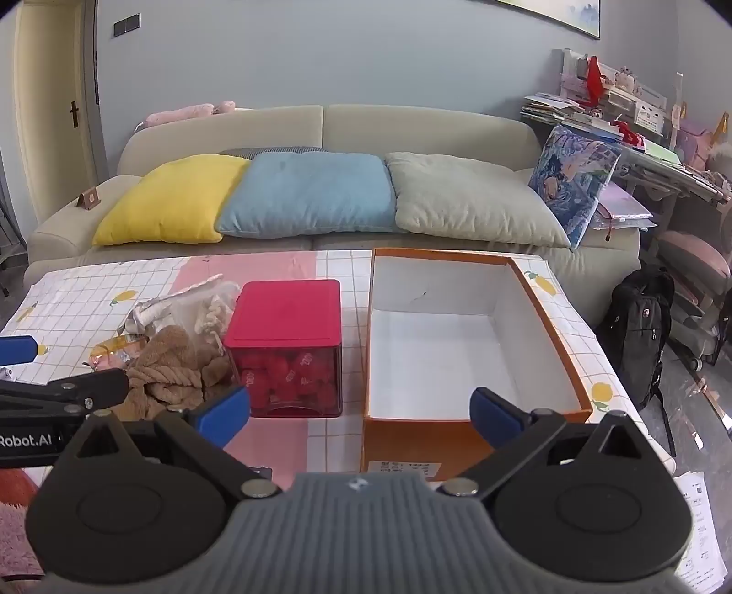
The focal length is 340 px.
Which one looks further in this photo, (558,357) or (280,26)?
(280,26)

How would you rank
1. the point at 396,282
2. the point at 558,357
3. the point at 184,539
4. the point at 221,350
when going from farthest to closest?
the point at 396,282
the point at 221,350
the point at 558,357
the point at 184,539

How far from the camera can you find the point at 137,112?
4.107 ft

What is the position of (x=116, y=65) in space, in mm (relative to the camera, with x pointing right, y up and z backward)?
(-1250, 1246, -1069)

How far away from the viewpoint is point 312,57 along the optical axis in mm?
1208

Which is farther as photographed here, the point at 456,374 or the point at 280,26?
the point at 280,26

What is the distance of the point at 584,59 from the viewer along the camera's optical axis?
1.09 m

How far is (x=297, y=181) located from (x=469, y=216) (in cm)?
41.7

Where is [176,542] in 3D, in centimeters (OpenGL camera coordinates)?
(-2.9, -3.7, -3.9)

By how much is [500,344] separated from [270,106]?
142.8cm

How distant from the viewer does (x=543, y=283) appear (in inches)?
25.68

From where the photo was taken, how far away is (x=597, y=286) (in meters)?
0.83

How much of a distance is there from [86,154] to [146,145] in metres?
1.86

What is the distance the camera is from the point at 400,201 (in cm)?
76.3

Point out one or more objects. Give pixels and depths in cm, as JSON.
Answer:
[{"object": "red box", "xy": [287, 347], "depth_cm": 32.2}, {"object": "brown fluffy cloth", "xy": [169, 374], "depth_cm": 31.3}, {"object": "silver-white pouch", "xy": [182, 306], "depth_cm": 40.2}, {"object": "black backpack", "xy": [641, 329], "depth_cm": 72.4}, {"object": "empty orange cardboard box", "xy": [457, 347], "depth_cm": 49.2}]

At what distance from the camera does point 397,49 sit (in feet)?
3.94

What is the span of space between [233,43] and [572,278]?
1646mm

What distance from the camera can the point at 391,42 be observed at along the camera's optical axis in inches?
46.47
